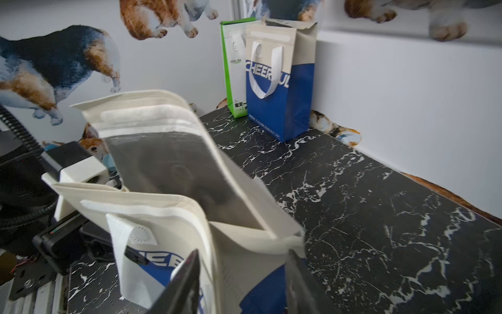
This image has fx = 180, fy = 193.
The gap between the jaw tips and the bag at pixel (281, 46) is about 44.1 cm.
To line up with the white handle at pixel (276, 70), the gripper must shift right.
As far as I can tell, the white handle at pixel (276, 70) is 42.8 cm from the camera.
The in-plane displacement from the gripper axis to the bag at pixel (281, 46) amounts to 8.4 cm right and 12.5 cm up.
